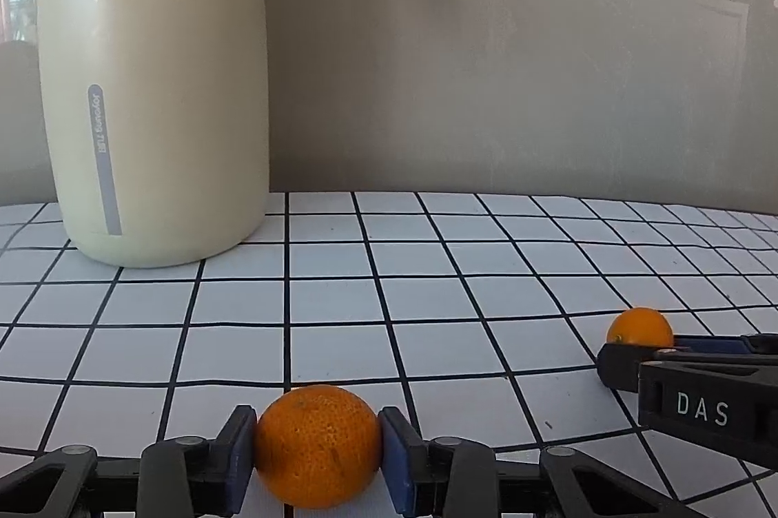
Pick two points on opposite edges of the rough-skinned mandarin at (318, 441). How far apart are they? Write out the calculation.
Real span: about 3.5 cm
Endpoints: (318, 384), (318, 509)
Span in pixels = 509 - 384 = 125 px
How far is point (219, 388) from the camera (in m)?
0.202
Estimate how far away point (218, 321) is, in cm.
23.9
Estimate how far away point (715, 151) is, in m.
0.387
